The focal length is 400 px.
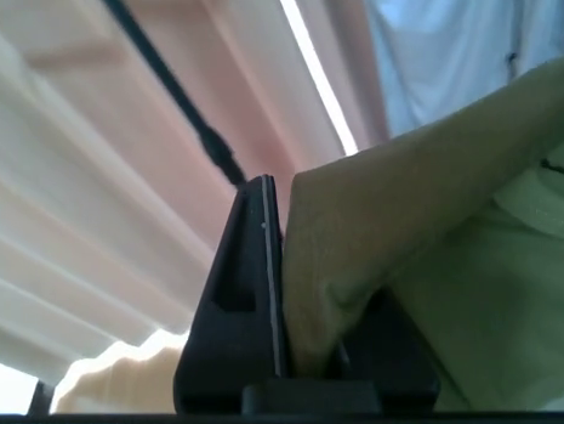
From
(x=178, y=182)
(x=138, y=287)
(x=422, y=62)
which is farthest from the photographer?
(x=138, y=287)

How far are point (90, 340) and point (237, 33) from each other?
1195mm

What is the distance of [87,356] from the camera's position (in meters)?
1.438

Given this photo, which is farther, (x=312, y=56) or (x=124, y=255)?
(x=124, y=255)

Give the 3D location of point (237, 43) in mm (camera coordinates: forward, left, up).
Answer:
(553, 64, 238)

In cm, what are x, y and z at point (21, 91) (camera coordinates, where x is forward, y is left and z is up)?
(57.3, 39.8, 18.4)

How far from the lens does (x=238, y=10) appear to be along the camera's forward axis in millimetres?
519

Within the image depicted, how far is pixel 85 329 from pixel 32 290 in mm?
272

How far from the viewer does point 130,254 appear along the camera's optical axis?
36.23 inches

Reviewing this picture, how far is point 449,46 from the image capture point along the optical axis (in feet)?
1.597

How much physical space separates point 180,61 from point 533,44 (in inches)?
16.99

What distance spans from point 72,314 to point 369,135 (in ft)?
3.272

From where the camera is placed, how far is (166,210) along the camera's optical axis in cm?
81.2

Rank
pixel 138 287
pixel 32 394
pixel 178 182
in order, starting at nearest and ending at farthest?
1. pixel 178 182
2. pixel 138 287
3. pixel 32 394

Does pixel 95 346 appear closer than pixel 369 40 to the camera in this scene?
No

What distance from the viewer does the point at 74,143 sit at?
0.658 metres

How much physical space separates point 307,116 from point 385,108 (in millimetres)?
145

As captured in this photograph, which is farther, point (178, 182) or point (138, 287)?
point (138, 287)

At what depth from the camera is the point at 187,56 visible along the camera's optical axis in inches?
22.29

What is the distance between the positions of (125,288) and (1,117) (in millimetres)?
563

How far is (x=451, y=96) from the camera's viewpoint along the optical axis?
0.547 meters

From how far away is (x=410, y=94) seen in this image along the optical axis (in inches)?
24.44

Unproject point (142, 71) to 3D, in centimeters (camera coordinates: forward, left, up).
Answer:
(57.3, 20.7, 20.9)
